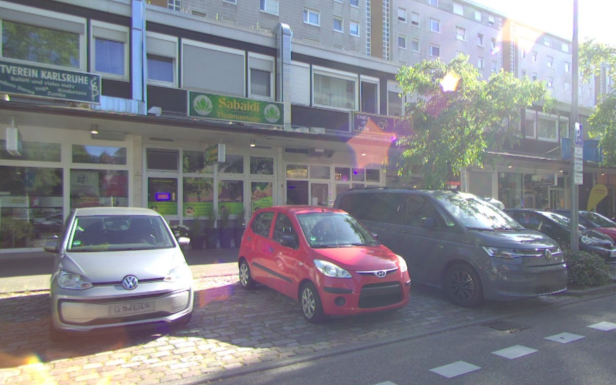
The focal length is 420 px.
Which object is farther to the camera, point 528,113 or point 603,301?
point 528,113

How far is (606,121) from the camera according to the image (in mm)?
17810

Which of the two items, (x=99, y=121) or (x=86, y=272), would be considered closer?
(x=86, y=272)

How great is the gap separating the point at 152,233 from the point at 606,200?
2947cm

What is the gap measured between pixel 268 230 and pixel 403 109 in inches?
175

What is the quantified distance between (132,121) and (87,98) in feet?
3.91

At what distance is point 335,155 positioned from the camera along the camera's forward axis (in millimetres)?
16192

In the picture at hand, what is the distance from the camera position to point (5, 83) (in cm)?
934

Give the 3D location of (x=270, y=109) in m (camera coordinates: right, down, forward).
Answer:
(-1.11, -2.40, 12.61)

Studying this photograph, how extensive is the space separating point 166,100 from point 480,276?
34.4 ft

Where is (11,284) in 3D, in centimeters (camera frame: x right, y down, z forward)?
(-528, 158, 745)

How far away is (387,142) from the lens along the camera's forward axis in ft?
48.5

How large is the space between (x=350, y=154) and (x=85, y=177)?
30.5 feet

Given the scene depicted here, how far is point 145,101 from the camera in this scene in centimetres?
1272

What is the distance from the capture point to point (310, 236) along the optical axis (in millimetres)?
6263

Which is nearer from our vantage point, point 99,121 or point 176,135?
point 99,121

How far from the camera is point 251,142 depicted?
44.6ft

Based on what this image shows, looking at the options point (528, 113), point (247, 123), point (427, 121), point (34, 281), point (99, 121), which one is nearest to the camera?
point (34, 281)

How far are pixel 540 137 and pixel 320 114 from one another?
14.7m

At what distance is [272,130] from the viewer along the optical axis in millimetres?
12469

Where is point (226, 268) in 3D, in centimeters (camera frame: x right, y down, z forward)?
(-185, 167, 942)

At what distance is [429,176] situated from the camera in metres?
9.40

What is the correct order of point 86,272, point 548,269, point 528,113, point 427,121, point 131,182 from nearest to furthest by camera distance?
point 86,272
point 548,269
point 427,121
point 131,182
point 528,113
